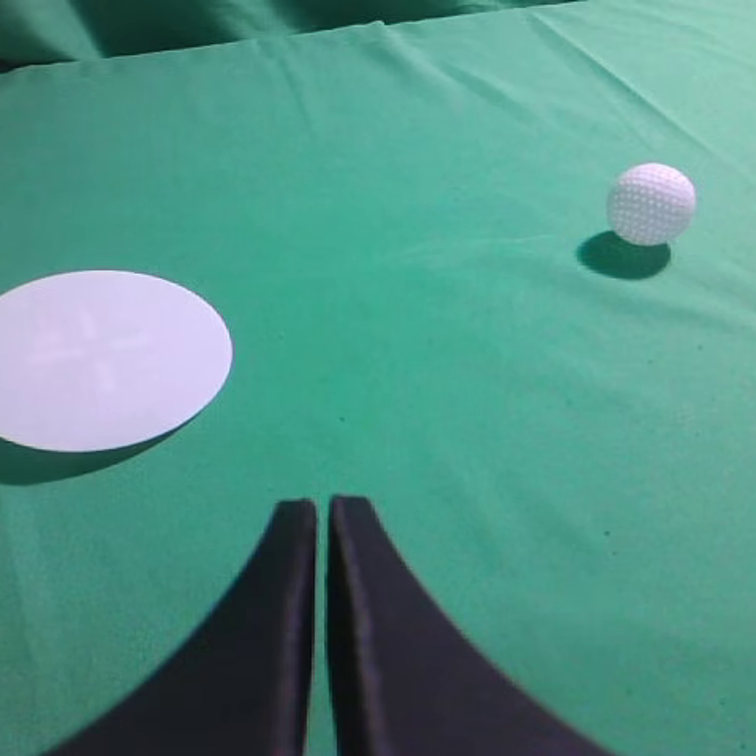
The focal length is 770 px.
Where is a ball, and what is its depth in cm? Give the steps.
Position in the image: (650, 204)
Endpoints: (651, 163), (651, 244)
Span in the image = 244 - 163 = 81 px
True span ~ 3.6 cm
Distance = focal length * true span / span in the image = 770 * 3.6 / 81 = 34.2 cm
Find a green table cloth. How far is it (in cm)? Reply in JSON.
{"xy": [573, 430], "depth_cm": 28.7}
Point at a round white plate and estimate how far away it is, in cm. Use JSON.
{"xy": [81, 362], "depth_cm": 32.1}
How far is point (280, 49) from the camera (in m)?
0.579
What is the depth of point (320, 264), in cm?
37.9
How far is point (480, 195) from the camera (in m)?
0.422
